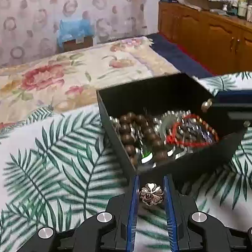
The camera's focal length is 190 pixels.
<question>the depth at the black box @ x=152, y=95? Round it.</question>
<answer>26 cm</answer>
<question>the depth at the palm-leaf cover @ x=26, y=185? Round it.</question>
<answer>20 cm</answer>
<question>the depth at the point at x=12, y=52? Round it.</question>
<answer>161 cm</answer>
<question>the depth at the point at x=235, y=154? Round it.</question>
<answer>22 cm</answer>
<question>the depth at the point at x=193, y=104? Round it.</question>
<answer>25 cm</answer>
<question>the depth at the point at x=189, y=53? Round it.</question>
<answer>177 cm</answer>
